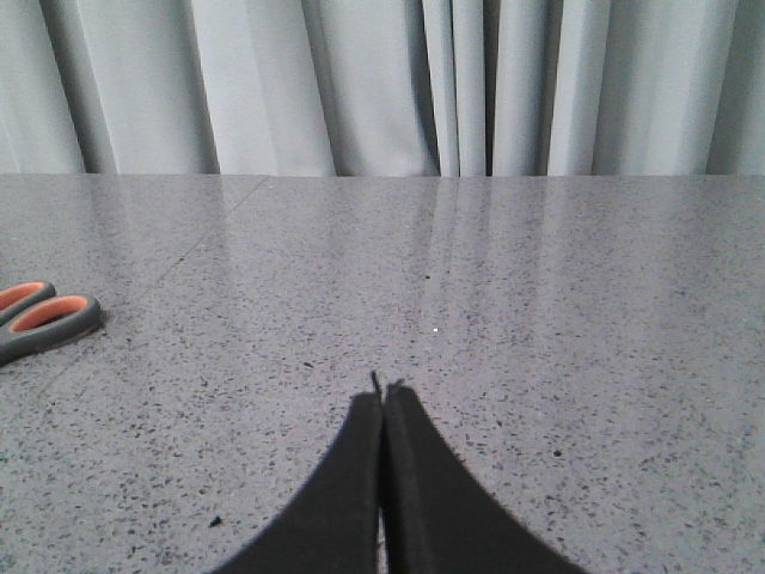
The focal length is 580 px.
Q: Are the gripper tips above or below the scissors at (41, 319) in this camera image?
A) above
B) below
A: B) below
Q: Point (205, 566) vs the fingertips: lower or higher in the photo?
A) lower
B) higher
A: A) lower
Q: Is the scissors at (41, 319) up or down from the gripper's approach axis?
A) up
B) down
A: B) down
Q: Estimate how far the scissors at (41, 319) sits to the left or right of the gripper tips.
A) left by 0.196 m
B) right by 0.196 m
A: A) left by 0.196 m
